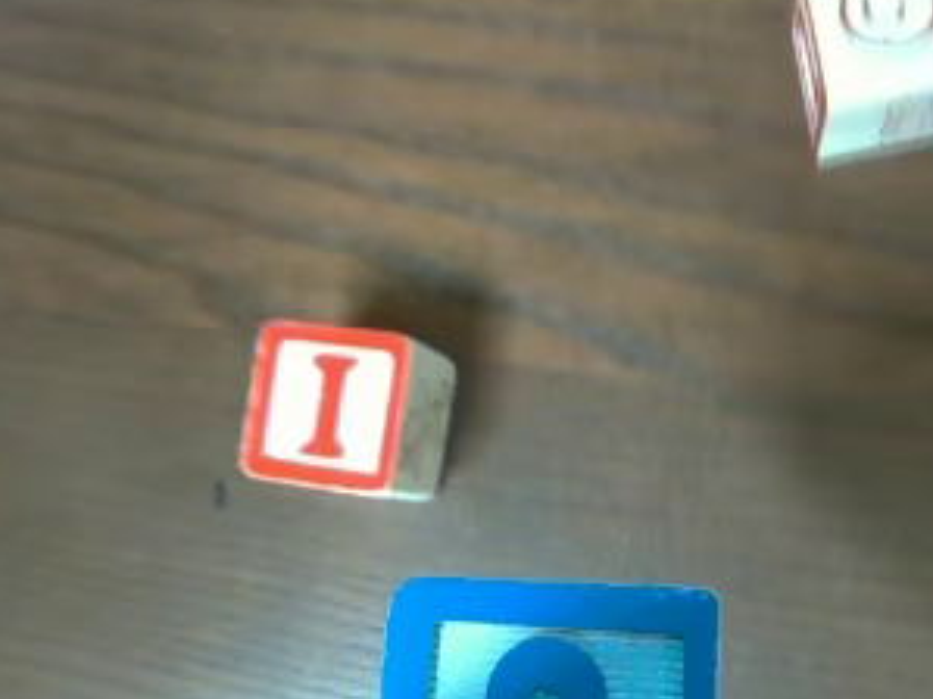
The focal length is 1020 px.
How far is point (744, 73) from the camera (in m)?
0.20
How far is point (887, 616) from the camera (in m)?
0.19
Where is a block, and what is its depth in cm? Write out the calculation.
Pixel: (351, 385)
Edge pixels: (251, 396), (449, 424)
Span in pixels = √((449 - 251)² + (424 - 396)²) = 200 px
Physical span ≈ 3.9 cm
Depth = focal length · physical span / span in pixels = 1020 · 3.9 / 200 = 19.9 cm
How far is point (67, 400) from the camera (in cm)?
23.3
